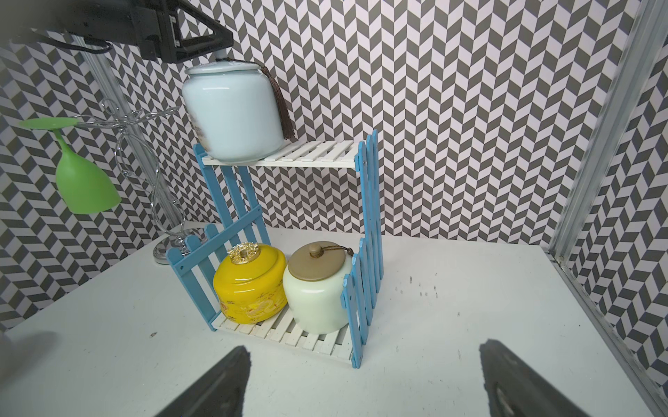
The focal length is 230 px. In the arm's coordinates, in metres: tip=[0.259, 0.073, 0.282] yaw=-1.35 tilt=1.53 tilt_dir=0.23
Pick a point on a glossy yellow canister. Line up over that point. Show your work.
Glossy yellow canister: at (249, 274)
Going straight down, the gripper lands: below the image
Offset right in the image ≈ -0.184 m
Offset up in the image ≈ 0.237 m
Image right, in the arm's axes = (cos(yaw), sin(yaw)) = (cos(-1.35), sin(-1.35)) = (0.219, -0.976)
Image up, in the arm's axes = (-sin(yaw), cos(yaw)) = (0.976, 0.219)
Move = offset right × image right + offset up × image up = -0.184 × (0.219, -0.976) + 0.237 × (0.976, 0.219) = (0.191, 0.231) m
Target = tip + move = (0.259, 0.073) + (0.191, 0.231) = (0.450, 0.304) m
Length of the move = √(0.191² + 0.231²) = 0.300 m
Lined up to begin with (within 0.02 m)? 0.300 ≥ 0.02, so no
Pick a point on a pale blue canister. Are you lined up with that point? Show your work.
Pale blue canister: at (228, 93)
Going straight down, the gripper lands: below the image
Offset right in the image ≈ -0.164 m
Offset up in the image ≈ 0.287 m
Image right, in the arm's axes = (cos(yaw), sin(yaw)) = (cos(-1.35), sin(-1.35)) = (0.219, -0.976)
Image up, in the arm's axes = (-sin(yaw), cos(yaw)) = (0.976, 0.219)
Move = offset right × image right + offset up × image up = -0.164 × (0.219, -0.976) + 0.287 × (0.976, 0.219) = (0.244, 0.223) m
Target = tip + move = (0.259, 0.073) + (0.244, 0.223) = (0.503, 0.296) m
Length of the move = √(0.244² + 0.223²) = 0.331 m
Lined up (within 0.02 m)? 0.331 ≥ 0.02, so no
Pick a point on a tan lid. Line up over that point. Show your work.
Tan lid: at (316, 261)
Going straight down, the gripper lands: below the image
Offset right in the image ≈ -0.068 m
Offset up in the image ≈ 0.243 m
Image right, in the arm's axes = (cos(yaw), sin(yaw)) = (cos(-1.35), sin(-1.35)) = (0.219, -0.976)
Image up, in the arm's axes = (-sin(yaw), cos(yaw)) = (0.976, 0.219)
Move = offset right × image right + offset up × image up = -0.068 × (0.219, -0.976) + 0.243 × (0.976, 0.219) = (0.222, 0.120) m
Target = tip + move = (0.259, 0.073) + (0.222, 0.120) = (0.481, 0.193) m
Length of the move = √(0.222² + 0.120²) = 0.252 m
Lined up to begin with (within 0.02 m)? 0.252 ≥ 0.02, so no
